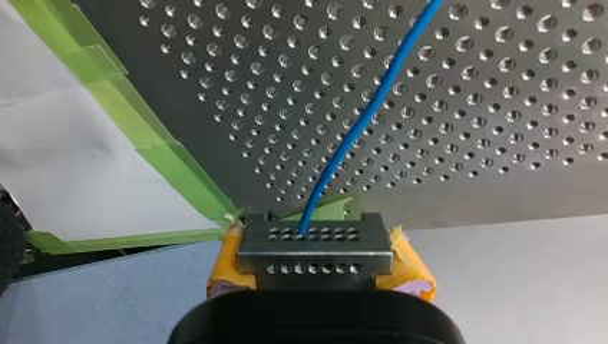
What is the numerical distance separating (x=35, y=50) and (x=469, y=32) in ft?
0.916

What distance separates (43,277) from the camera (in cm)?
56.5

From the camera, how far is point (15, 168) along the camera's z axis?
1.416 ft

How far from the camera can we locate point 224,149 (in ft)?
1.129

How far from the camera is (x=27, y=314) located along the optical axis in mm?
590

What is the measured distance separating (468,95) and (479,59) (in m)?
0.026

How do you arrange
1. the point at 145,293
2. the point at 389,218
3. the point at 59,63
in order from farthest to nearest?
the point at 145,293
the point at 389,218
the point at 59,63

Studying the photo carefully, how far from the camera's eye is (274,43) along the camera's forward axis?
0.257 m

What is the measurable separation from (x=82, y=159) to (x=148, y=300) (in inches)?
9.49

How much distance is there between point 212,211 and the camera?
423 mm

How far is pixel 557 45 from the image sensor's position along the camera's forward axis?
22.9cm

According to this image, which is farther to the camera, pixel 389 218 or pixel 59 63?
pixel 389 218

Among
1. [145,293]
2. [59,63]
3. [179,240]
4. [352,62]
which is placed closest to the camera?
[352,62]

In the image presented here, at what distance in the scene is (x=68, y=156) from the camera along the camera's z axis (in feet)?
1.292

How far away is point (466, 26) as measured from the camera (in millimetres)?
229

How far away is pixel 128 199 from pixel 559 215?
38.9cm

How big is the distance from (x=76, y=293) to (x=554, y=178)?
0.562m

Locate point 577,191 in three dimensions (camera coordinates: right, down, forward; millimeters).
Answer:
(197, 5, 314)

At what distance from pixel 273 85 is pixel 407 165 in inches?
4.65

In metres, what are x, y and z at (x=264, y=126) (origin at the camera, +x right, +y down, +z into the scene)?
(-0.030, -0.042, 0.315)

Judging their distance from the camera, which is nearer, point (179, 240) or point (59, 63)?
point (59, 63)

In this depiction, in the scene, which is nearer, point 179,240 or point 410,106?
point 410,106

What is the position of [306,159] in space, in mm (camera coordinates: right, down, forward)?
(0, -19, 336)
